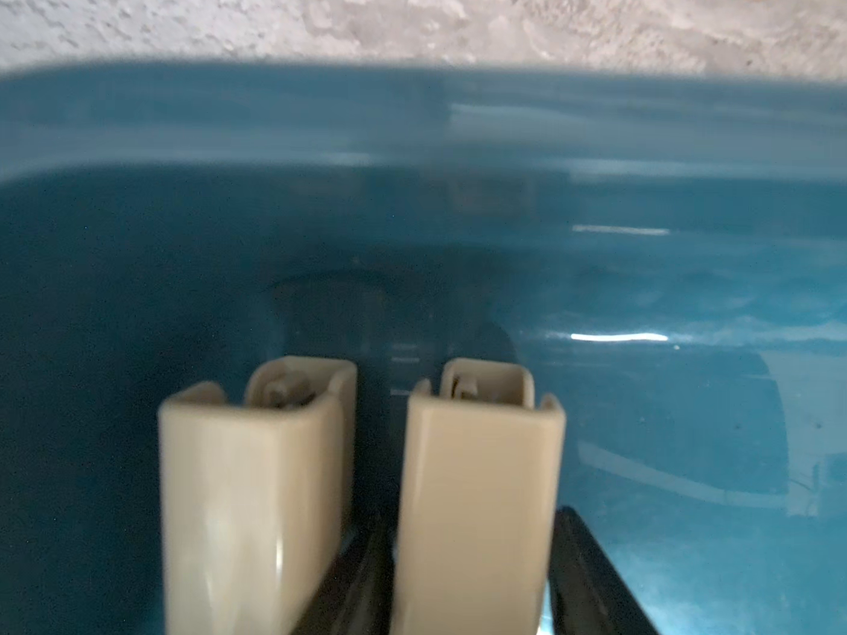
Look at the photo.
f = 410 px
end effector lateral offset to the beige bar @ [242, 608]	0.041 m to the left
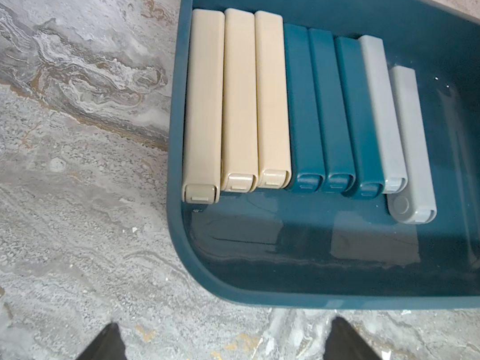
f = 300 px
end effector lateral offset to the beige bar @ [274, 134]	0.036 m to the right
